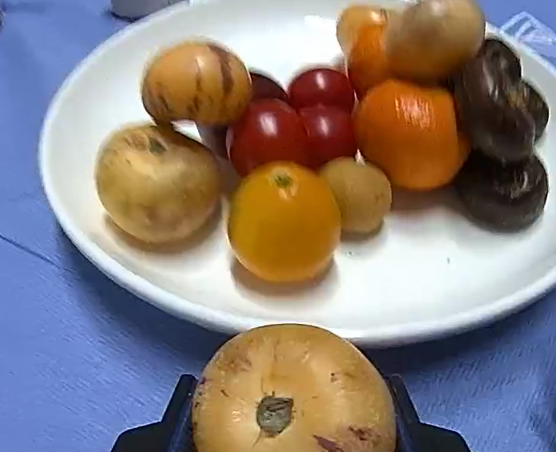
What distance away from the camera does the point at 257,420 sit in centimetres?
9.2

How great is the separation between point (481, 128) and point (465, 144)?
1.4cm

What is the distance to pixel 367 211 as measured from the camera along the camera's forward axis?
175 millimetres

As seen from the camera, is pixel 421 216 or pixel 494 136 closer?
pixel 494 136

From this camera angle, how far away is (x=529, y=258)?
169mm

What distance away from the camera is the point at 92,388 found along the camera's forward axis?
0.510ft

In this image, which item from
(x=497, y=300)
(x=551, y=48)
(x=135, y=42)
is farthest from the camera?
(x=551, y=48)

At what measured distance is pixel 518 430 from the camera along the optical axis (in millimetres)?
138

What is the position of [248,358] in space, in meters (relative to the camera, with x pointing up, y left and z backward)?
(-0.028, 0.006, -0.102)

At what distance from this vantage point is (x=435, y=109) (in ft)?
0.554

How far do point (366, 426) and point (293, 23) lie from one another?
0.875 ft

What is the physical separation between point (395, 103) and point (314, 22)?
0.500ft

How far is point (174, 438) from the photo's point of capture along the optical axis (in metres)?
0.090

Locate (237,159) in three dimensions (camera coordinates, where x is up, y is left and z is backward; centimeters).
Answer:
(2.4, 1.5, -17.6)

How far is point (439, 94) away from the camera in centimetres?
17.3

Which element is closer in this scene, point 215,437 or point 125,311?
point 215,437

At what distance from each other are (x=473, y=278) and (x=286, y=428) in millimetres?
109

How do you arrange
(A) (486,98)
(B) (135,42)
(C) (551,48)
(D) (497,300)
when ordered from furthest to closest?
(C) (551,48)
(B) (135,42)
(A) (486,98)
(D) (497,300)

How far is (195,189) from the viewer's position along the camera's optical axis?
0.542ft

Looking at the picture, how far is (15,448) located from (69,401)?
0.027m

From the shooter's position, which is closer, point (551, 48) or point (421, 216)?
point (421, 216)

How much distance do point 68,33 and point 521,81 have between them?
0.333 metres

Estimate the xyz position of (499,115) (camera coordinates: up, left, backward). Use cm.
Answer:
(3.9, -7.6, -15.6)
